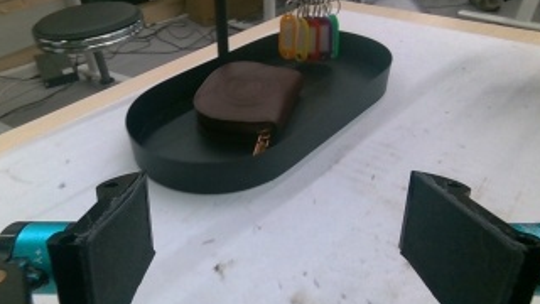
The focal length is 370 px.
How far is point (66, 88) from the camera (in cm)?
178.4
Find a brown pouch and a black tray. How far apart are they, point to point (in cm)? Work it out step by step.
Brown pouch: at (248, 92), depth ≈ 32.7 cm
Black tray: at (193, 164), depth ≈ 25.2 cm
Offset in the image plane ≈ 8.0 cm
Depth offset = 32.7 - 25.2 = 7.5 cm
Total distance = sqrt(offset in the image plane^2 + depth offset^2) = sqrt(8.0^2 + 7.5^2) = 11.0 cm
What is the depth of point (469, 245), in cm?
7.8
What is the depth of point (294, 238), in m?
0.232
